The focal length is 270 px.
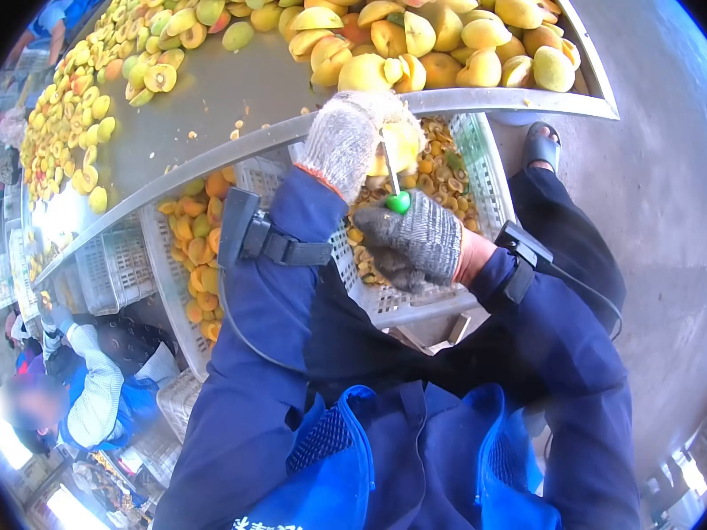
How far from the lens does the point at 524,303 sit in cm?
23.1

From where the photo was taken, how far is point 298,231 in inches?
8.83

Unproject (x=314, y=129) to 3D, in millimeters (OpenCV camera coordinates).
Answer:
(-32, -109, 198)

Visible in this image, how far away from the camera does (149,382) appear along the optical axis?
26.94 inches

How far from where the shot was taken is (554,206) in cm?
39.2

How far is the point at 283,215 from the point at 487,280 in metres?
0.201

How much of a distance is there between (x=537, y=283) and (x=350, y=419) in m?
0.229

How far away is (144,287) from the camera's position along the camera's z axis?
789mm

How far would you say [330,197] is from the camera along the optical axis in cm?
22.1

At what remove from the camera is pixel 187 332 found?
631 millimetres

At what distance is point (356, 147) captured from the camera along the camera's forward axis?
19.1 cm

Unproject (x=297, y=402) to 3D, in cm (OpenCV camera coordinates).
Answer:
(-6.3, 15.1, 27.0)

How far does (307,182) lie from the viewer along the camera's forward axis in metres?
0.210

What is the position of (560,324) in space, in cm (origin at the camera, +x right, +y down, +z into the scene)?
(20.5, 5.7, 20.7)

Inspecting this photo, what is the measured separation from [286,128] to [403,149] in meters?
0.141

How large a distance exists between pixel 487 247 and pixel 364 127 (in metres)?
0.165

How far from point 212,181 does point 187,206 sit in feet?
0.290
